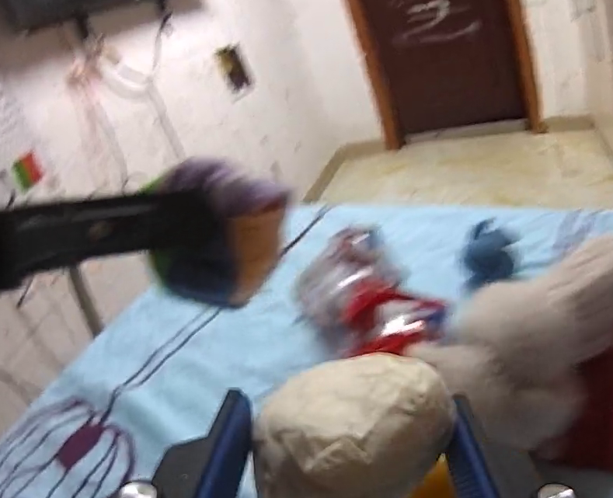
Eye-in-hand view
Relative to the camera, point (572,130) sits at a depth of 224cm.
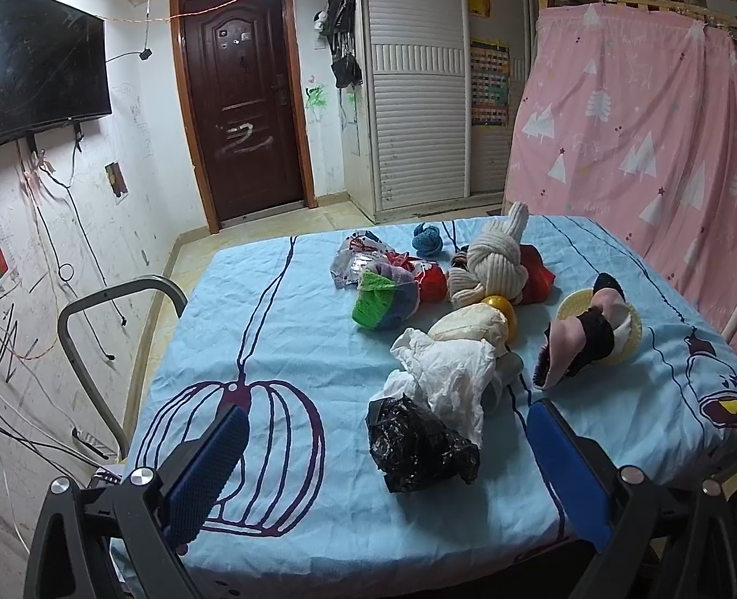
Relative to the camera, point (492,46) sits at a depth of 179cm.
